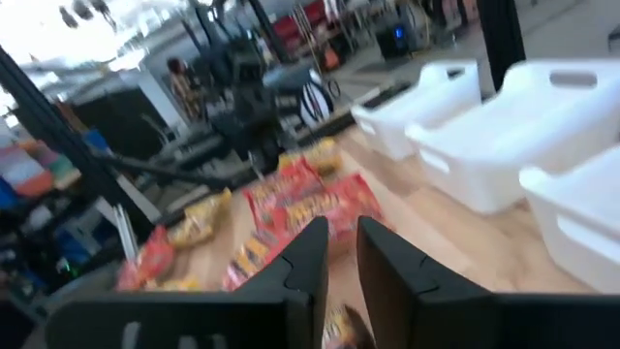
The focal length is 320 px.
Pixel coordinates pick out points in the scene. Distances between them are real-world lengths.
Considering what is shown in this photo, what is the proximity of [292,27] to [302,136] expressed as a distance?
374.5 centimetres

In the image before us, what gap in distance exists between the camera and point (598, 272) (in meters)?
0.207

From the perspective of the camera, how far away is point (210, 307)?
3.4cm

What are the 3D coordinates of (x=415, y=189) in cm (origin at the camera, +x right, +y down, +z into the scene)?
(13.2, 1.8, 41.5)

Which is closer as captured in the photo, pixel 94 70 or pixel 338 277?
pixel 338 277

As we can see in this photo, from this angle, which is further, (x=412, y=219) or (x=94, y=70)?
(x=94, y=70)

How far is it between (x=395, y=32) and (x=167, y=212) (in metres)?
4.385

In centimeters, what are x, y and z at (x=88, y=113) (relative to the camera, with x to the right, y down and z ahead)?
(-173.4, -47.5, 236.9)

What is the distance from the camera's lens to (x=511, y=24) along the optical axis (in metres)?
1.362

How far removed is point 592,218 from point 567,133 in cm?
18.1

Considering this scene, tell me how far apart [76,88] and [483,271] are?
385.1cm

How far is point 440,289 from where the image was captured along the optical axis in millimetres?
59

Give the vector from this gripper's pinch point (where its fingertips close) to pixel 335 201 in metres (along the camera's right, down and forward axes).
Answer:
(0.015, 0.013, 0.289)

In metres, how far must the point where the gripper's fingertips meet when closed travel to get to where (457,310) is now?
0.065

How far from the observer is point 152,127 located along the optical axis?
2.887m

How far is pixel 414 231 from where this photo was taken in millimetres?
353

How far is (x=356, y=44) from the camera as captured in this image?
4.471 m

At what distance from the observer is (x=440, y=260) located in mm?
305

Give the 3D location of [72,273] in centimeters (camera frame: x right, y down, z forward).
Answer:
(-62.4, 25.1, 79.4)

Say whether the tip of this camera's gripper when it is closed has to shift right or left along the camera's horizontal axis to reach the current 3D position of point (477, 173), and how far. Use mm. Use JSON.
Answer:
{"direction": "right", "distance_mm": 149}

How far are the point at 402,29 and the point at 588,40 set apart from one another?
2.389 metres

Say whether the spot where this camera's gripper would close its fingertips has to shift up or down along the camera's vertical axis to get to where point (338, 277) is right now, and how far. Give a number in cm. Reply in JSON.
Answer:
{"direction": "down", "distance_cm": 9.3}

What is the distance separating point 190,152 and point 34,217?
1.391ft

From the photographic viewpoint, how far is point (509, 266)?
0.877ft

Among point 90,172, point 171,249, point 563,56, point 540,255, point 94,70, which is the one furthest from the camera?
point 94,70

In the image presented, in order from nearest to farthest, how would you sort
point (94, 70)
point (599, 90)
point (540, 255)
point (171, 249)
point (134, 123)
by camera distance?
point (540, 255), point (599, 90), point (171, 249), point (134, 123), point (94, 70)

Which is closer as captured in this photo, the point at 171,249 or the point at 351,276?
the point at 351,276
